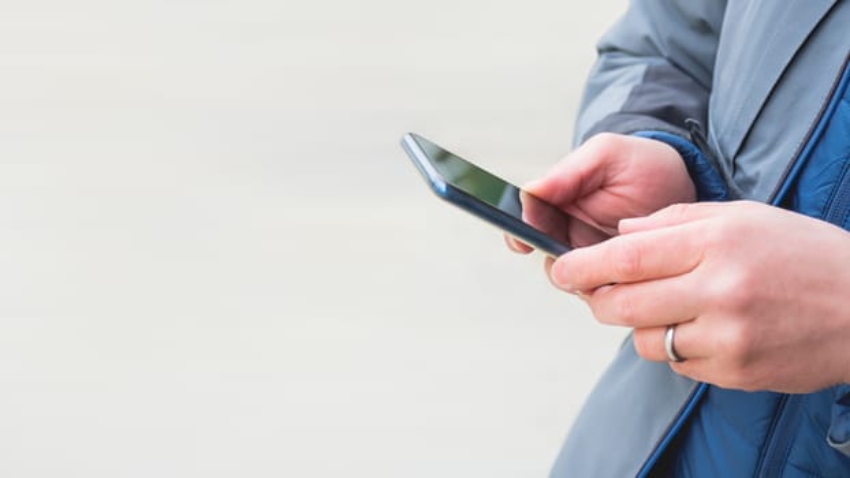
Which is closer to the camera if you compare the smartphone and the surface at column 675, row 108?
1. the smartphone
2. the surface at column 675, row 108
1. the smartphone
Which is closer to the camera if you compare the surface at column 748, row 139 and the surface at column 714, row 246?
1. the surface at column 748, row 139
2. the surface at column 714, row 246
2. the surface at column 714, row 246
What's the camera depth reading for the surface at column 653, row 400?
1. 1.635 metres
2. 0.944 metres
2. 0.944 metres
